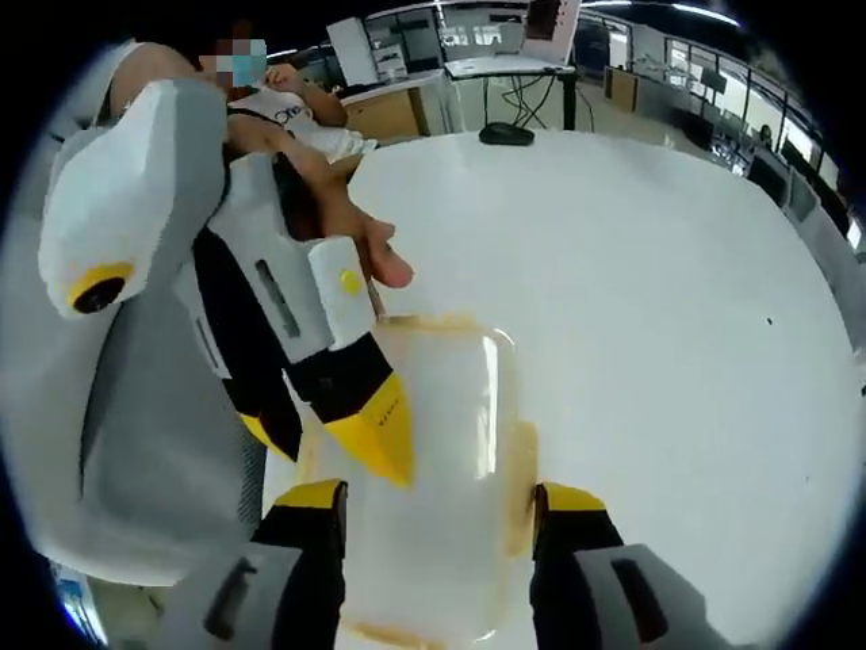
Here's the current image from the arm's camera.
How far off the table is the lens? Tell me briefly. The lens's height over the table is 0.205 m.
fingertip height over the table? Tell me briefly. The tool tip's height over the table is 0.066 m.
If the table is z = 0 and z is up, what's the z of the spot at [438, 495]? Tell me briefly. The spot at [438, 495] is 0.000 m above the table.
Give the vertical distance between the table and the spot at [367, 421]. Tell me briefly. Measured up from the table, the spot at [367, 421] is at 0.118 m.
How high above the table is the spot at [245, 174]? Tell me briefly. Measured up from the table, the spot at [245, 174] is at 0.189 m.
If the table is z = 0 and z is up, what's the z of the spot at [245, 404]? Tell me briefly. Measured up from the table, the spot at [245, 404] is at 0.106 m.
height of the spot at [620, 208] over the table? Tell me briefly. Relative to the table, the height of the spot at [620, 208] is 0.000 m.
